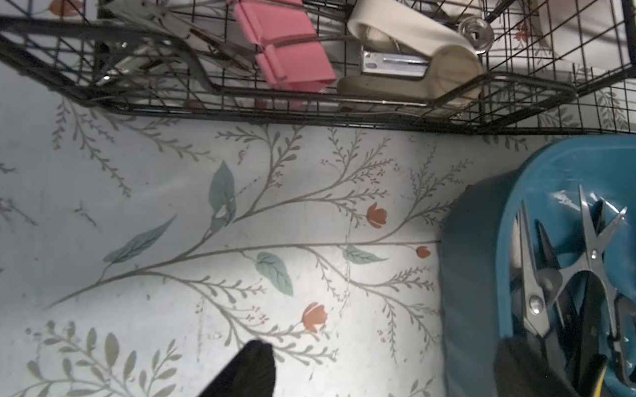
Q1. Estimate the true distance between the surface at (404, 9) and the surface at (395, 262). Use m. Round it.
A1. 0.11 meters

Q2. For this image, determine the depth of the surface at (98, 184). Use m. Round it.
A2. 0.15 meters

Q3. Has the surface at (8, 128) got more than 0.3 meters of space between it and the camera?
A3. No

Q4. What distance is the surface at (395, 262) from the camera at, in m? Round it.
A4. 0.17 meters

